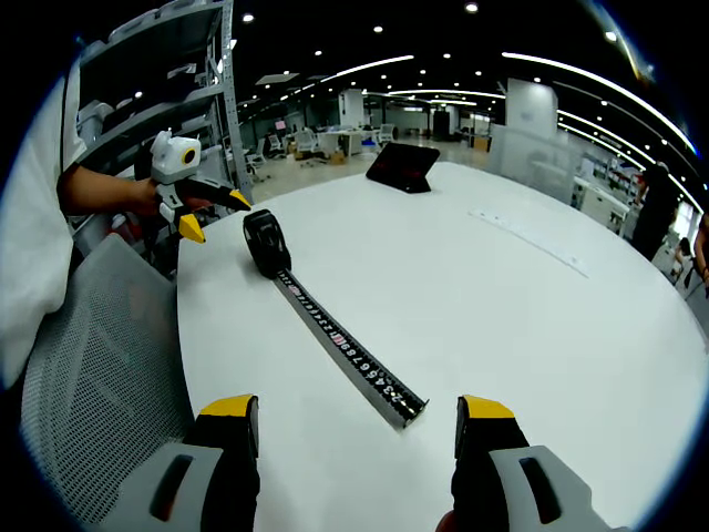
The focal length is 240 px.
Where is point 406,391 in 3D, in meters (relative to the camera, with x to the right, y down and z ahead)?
(0.038, 0.089, 0.171)

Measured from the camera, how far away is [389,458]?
140mm

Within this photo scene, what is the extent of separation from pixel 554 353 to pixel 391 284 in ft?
0.74

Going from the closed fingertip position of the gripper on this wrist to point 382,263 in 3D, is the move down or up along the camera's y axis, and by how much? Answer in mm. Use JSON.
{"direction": "up", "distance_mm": 87}

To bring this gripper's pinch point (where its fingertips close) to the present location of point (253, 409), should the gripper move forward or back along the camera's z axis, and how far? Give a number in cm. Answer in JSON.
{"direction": "back", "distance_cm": 4.1}

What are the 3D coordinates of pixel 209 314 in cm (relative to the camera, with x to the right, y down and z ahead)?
(-19.6, 4.4, 26.3)

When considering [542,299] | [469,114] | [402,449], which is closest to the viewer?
[402,449]

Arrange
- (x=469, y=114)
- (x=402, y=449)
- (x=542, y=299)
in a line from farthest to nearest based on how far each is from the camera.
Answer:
(x=469, y=114)
(x=542, y=299)
(x=402, y=449)

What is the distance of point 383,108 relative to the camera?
15.926 feet

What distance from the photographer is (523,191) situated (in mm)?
661

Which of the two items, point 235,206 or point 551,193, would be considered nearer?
point 235,206

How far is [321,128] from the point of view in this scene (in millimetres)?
4767

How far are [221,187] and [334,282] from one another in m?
0.24

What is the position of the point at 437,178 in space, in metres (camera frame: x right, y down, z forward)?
(0.257, -0.333, 0.683)

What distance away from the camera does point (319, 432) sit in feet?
0.52

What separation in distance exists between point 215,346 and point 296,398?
120 mm

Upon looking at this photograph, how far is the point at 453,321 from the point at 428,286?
0.207 ft

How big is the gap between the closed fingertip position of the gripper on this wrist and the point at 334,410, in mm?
71

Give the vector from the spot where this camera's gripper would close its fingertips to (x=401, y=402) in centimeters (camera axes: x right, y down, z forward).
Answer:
(3.0, 3.4, 3.9)

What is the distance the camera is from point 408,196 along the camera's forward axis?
54.3 cm

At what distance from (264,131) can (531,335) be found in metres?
6.44

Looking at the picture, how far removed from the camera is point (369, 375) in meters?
0.19

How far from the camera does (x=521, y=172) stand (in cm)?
84.3

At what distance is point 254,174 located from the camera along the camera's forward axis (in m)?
3.83

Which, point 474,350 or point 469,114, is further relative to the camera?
point 469,114

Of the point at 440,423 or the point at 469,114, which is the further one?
the point at 469,114

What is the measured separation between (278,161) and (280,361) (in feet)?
18.03
